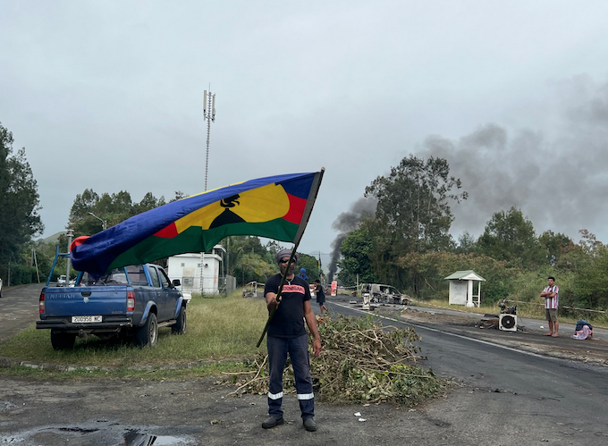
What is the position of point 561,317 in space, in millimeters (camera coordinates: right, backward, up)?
(13442, -28156, -4956)

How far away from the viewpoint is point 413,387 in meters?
7.29

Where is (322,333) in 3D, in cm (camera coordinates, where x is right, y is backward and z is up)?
(31, -910, -187)

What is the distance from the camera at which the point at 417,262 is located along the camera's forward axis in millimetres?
58469

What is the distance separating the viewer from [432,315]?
27.9 meters

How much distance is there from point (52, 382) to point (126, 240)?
2984 millimetres

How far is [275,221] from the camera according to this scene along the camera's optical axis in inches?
279

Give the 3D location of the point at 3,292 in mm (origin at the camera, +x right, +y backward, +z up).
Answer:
(-25442, -45531, -5897)

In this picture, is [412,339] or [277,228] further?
[412,339]

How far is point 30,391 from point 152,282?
508cm

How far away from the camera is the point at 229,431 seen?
18.7 feet

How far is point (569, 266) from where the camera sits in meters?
40.2

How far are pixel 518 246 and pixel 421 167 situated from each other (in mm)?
19915

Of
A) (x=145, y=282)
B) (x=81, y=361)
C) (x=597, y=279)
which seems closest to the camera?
(x=81, y=361)

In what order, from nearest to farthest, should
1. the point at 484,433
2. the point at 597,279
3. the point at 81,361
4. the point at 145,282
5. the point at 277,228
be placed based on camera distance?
1. the point at 484,433
2. the point at 277,228
3. the point at 81,361
4. the point at 145,282
5. the point at 597,279

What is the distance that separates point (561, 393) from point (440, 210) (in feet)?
193

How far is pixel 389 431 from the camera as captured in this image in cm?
573

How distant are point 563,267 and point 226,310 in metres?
31.2

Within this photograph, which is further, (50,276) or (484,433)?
(50,276)

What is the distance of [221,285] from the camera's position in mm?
58844

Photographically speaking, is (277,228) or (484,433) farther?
(277,228)

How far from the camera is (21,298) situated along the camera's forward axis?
36.8 metres

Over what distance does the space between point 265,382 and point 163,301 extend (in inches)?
225
